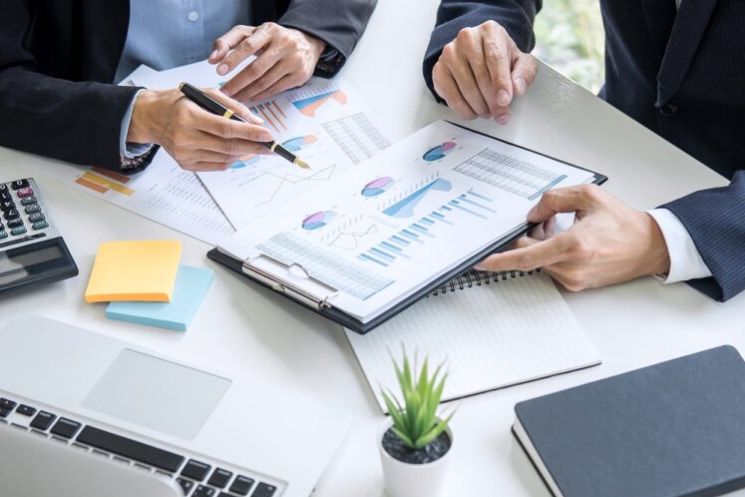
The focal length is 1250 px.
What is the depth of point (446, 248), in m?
0.993
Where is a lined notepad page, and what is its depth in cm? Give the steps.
Pixel: (481, 336)
Opposite edges: (355, 348), (578, 326)
Span in pixels = √((578 − 355)² + (348 − 326)²) = 224 px
Physical span ≈ 17.4 cm
Distance from the camera = focal length × physical span / span in pixels = 1250 × 17.4 / 224 = 97.1 cm
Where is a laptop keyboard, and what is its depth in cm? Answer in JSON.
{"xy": [196, 477], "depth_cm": 86.0}
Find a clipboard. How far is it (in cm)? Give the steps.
Pixel: (399, 304)
Opposite edges: (228, 268), (605, 182)
Span in pixels = √((605 − 228)² + (268 − 182)²) = 387 px
Physical span ≈ 30.1 cm
Distance from the camera = focal length × physical span / span in pixels = 1250 × 30.1 / 387 = 97.2 cm
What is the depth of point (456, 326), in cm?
97.5
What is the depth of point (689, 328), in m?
0.979
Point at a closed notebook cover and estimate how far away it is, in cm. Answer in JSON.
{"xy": [657, 439], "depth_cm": 87.1}
